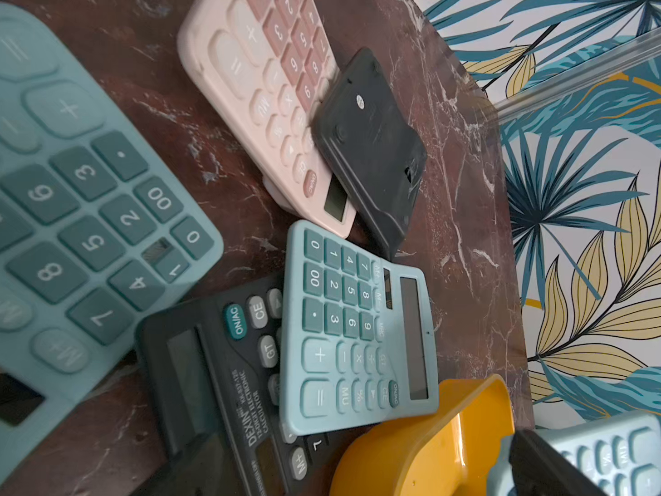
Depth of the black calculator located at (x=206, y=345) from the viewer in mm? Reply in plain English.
Close to 143 mm.
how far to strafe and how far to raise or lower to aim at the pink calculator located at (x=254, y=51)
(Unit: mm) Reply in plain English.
Correction is 53 mm to the left and 110 mm up.
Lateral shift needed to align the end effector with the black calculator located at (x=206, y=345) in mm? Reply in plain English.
Around 74 mm to the left.
